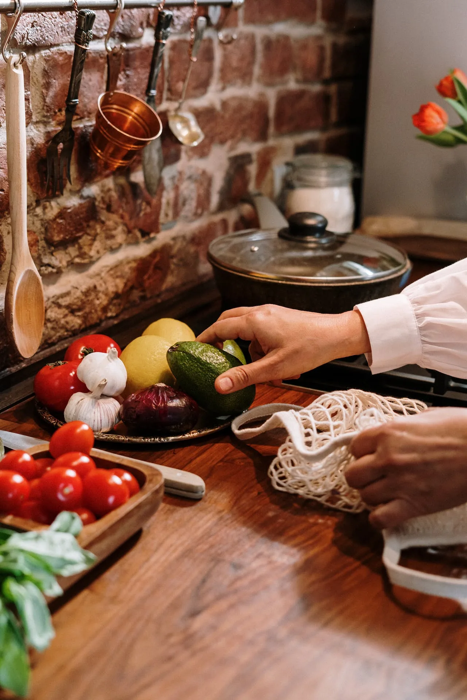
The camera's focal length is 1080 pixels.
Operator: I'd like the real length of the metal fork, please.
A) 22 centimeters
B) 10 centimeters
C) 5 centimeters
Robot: A)
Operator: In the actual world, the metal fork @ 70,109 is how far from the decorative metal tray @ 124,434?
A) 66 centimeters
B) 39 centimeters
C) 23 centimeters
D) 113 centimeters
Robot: B)
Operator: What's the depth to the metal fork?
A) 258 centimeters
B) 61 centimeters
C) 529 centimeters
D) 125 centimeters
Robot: D)
